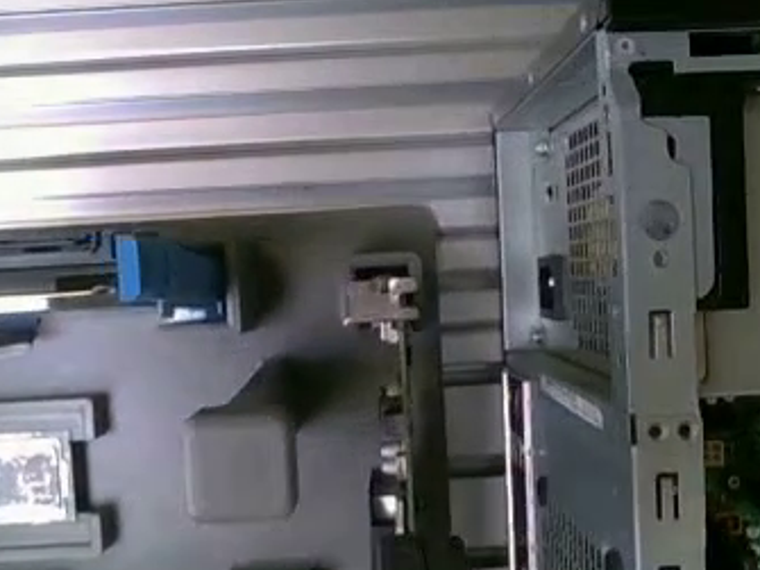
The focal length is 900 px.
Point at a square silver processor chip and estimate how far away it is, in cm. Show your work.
Position in the image: (28, 480)
Edge pixels: (24, 434), (31, 522)
Size in the image = √((31 - 24)² + (522 - 434)²) = 88 px
True size ≈ 3.6 cm
Distance = focal length · true size / size in the image = 900 · 3.6 / 88 = 36.8 cm
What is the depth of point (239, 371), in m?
0.371
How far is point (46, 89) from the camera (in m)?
0.377
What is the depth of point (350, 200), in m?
0.378
